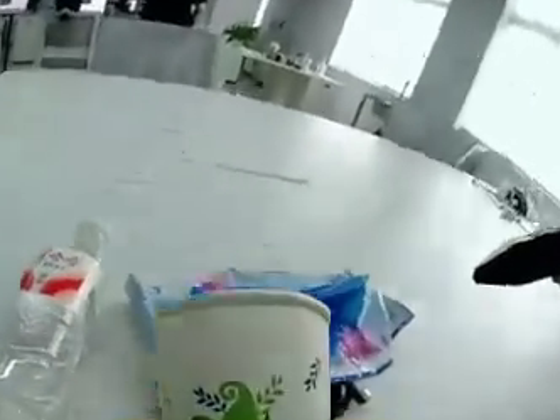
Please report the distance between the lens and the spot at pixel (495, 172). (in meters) 2.24
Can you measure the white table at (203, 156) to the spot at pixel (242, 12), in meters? 5.58
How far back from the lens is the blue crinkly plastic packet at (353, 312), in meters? 0.24
